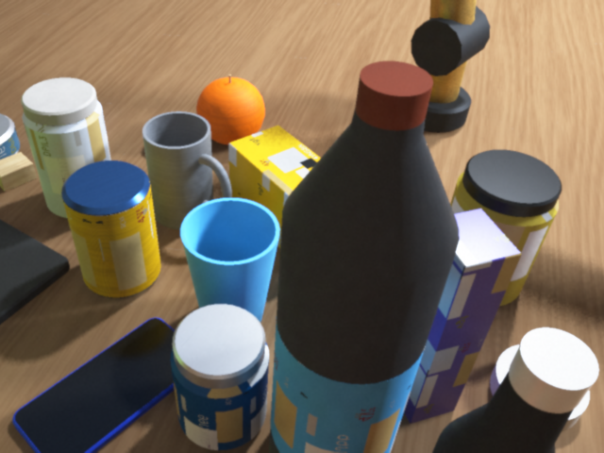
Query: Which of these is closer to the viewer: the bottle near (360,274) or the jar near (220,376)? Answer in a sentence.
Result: That would be the bottle.
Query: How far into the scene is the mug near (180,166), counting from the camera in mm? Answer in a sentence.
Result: It's roughly 575 millimeters from the lens.
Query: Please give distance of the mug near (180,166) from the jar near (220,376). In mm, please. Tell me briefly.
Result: Roughly 251 millimeters.
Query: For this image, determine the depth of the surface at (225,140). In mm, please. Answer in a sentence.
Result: It's 720 millimeters away.
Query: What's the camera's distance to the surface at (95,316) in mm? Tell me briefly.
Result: Looks like 537 millimeters.
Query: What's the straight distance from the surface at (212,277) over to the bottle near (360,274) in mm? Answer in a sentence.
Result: I'd say 218 millimeters.
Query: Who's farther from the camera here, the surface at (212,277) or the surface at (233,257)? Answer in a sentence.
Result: The surface at (233,257) is deeper.
